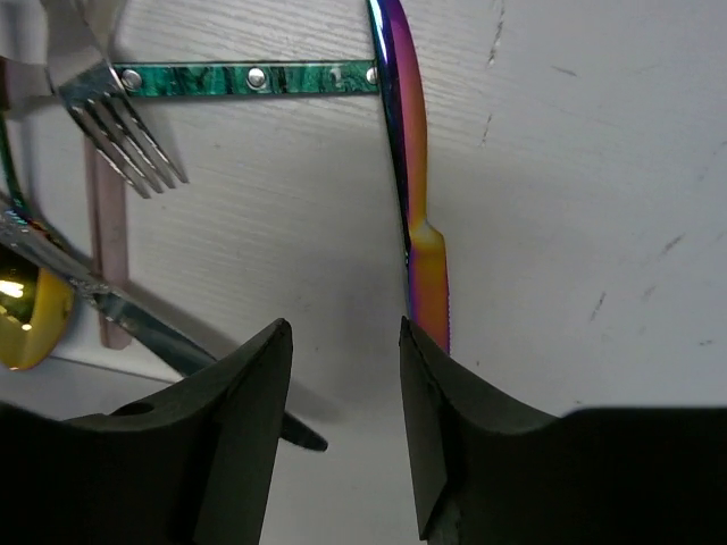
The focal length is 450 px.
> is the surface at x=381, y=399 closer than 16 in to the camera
yes
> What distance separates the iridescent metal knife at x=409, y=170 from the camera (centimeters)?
18.6
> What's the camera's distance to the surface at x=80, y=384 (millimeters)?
224
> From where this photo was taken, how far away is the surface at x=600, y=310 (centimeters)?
22.0
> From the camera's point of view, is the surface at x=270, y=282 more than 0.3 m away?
no
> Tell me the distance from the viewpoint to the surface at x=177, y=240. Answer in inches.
8.1
